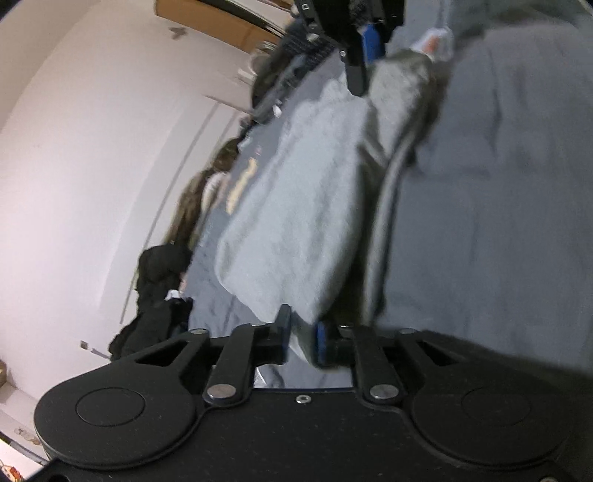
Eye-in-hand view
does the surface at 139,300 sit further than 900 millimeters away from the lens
Yes
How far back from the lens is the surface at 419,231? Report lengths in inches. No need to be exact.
5 inches
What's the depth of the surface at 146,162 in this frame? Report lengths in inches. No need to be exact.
61 inches
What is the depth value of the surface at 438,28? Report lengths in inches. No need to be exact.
7 inches
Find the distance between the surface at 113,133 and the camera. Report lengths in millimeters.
1439 millimeters
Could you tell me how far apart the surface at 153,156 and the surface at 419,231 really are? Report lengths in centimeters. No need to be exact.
185 centimeters
